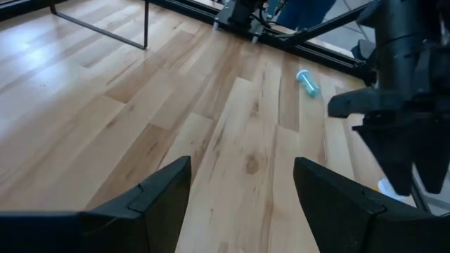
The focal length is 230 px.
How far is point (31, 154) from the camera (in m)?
0.243
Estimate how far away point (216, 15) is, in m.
0.593
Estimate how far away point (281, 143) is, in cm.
35.5
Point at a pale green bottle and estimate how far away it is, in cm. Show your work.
Location: (307, 81)
Opposite edges: (299, 70), (317, 95)
Size in the image = sqrt((317 - 299)**2 + (95 - 70)**2) = 31 px
Actual size ~ 6.9 cm
Distance = focal length * actual size / size in the image = 230 * 6.9 / 31 = 51.2 cm
